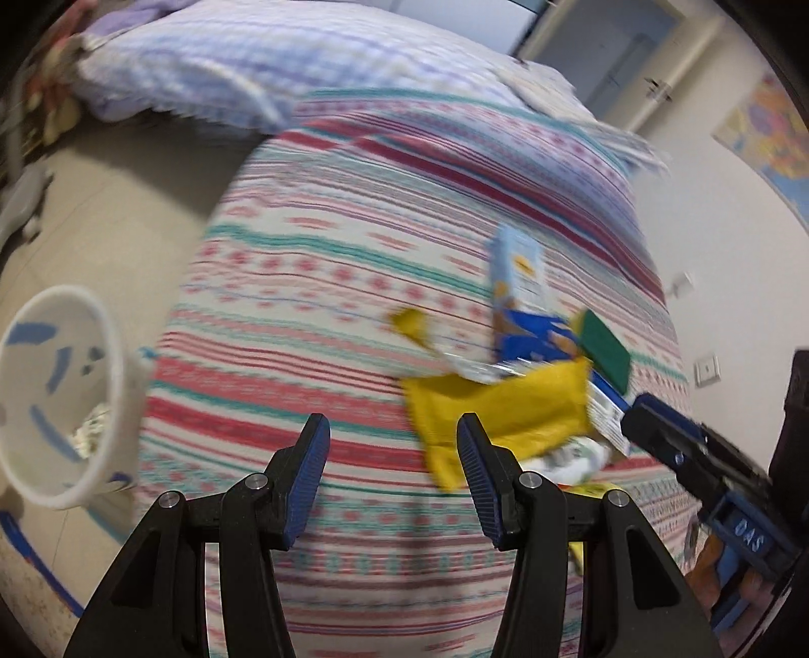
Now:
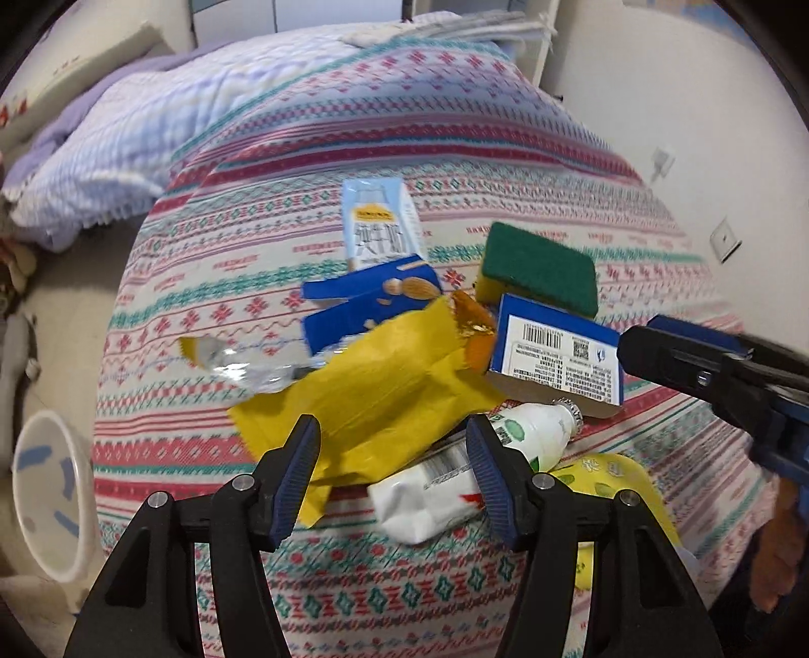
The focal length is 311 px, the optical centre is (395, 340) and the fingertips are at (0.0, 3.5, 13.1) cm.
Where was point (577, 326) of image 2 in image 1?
[614, 398]
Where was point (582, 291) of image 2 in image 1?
[621, 376]
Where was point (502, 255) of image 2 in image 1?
[589, 335]
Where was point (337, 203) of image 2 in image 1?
[479, 233]
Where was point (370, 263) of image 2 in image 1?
[529, 310]
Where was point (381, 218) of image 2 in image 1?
[528, 272]
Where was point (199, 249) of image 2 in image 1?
[349, 207]
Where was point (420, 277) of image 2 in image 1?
[570, 339]
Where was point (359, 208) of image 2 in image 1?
[515, 256]
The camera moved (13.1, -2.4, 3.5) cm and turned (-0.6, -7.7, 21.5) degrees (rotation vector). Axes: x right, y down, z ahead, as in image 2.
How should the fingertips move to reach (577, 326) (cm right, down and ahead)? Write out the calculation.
Match in image 1: (614, 398)
Lens distortion: too large to triangulate
Estimated depth ≈ 17.3 cm
Right of the camera ≈ 11.5 cm
Down from the camera ≈ -0.9 cm
From the fingertips = (right, down, depth) - fingertips = (11.5, -0.9, 17.3) - (0.0, 3.5, 13.1) = (11.5, -4.4, 4.2) cm
Between the fingers? no
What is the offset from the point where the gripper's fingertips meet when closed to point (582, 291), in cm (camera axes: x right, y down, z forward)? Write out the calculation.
Match in image 1: (621, 376)
Lens distortion: too large to triangulate
Estimated depth ≈ 18.4 cm
Right of the camera ≈ 12.8 cm
Down from the camera ≈ -3.4 cm
From the fingertips = (right, down, depth) - fingertips = (12.8, -3.4, 18.4) - (0.0, 3.5, 13.1) = (12.8, -6.9, 5.3) cm
Between the fingers? no
